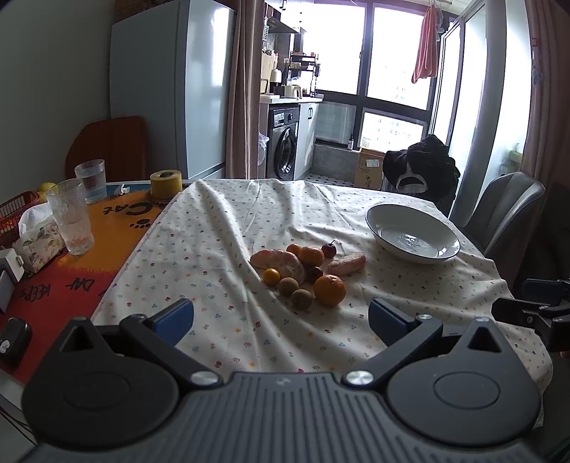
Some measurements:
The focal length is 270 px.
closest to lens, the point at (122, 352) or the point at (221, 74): point at (122, 352)
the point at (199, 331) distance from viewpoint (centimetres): 29
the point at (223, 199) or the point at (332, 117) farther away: point at (332, 117)
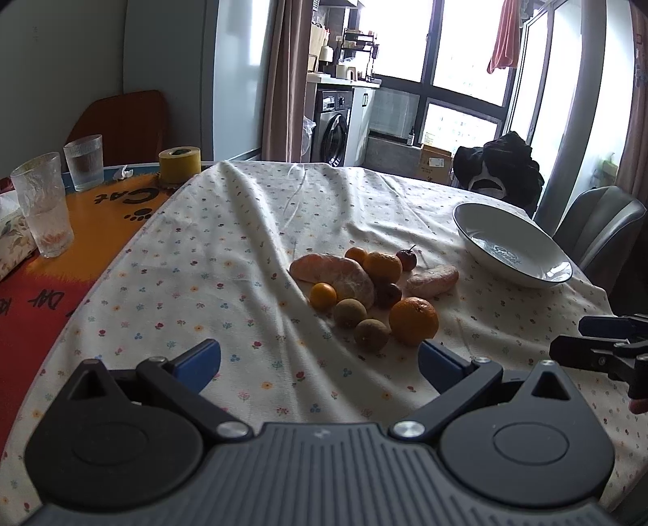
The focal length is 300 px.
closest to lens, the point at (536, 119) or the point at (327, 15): point at (536, 119)
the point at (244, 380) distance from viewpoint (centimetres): 20
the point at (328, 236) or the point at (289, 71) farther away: point at (289, 71)
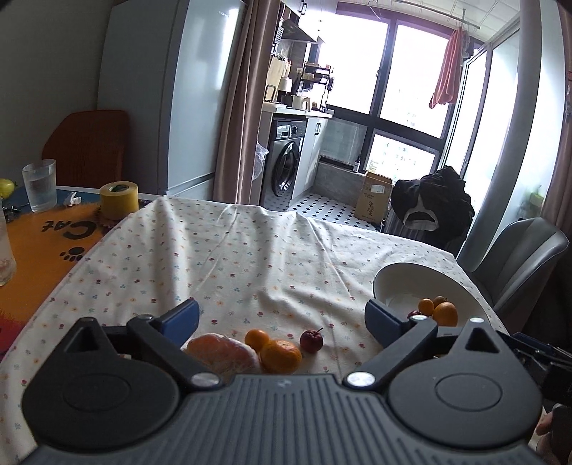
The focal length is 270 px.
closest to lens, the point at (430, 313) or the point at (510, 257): point at (430, 313)
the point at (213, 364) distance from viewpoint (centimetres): 22
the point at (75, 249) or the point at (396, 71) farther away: point at (396, 71)
